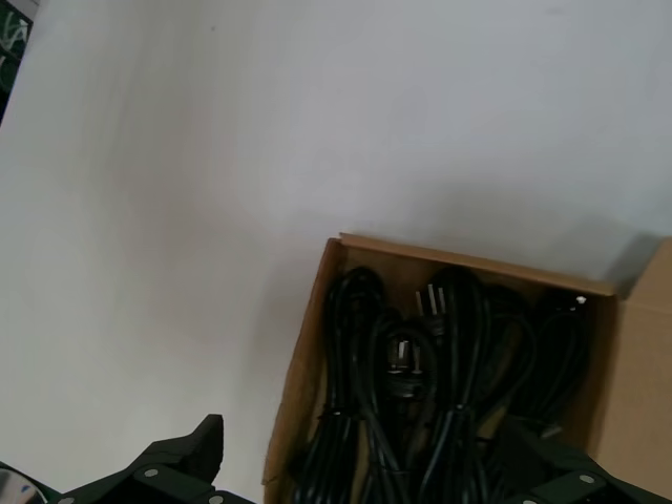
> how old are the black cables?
Can't tell from the photo
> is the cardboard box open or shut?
Open
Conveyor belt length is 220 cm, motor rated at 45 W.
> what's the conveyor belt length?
220 cm
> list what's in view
Cardboard box, black power cables with plugs, white surface, black gripper fingers
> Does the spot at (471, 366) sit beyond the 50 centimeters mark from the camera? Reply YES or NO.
NO
